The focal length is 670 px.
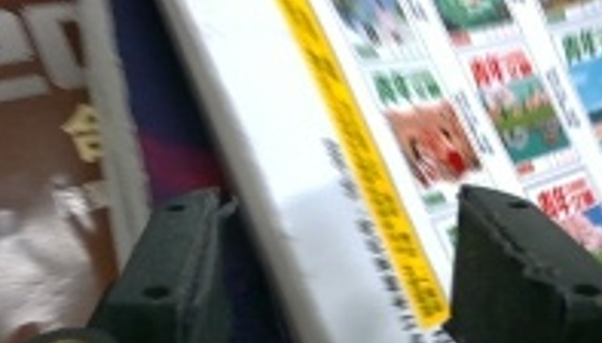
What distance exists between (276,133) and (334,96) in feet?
0.089

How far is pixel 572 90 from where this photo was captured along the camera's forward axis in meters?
0.186

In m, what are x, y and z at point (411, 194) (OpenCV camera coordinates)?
(0.025, 0.005, 0.151)

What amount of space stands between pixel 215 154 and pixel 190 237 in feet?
0.164

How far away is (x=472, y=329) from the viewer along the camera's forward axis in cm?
9.3

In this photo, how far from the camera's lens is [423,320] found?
0.461 ft

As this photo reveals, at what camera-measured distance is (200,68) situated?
124mm

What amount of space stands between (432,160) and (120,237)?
7.4 centimetres

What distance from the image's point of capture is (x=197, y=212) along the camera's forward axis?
92 mm

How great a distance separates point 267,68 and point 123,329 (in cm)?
7.9

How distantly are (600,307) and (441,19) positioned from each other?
0.117m

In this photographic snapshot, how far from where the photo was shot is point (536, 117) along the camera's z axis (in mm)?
179

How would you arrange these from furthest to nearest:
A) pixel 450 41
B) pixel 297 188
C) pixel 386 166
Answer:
1. pixel 450 41
2. pixel 386 166
3. pixel 297 188

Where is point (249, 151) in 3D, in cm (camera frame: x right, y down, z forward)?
(-0.9, -0.3, 11.9)

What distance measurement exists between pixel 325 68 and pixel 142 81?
0.134ft

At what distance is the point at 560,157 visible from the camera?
0.179 metres

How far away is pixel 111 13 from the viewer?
14.1cm

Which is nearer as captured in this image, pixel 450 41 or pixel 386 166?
pixel 386 166

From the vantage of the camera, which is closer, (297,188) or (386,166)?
(297,188)

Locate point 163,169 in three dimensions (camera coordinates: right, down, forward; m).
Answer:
(-0.025, 0.000, 0.119)

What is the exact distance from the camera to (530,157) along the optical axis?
175 millimetres

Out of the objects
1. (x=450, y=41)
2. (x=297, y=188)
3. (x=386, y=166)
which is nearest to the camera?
(x=297, y=188)

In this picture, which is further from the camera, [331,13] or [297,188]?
[331,13]
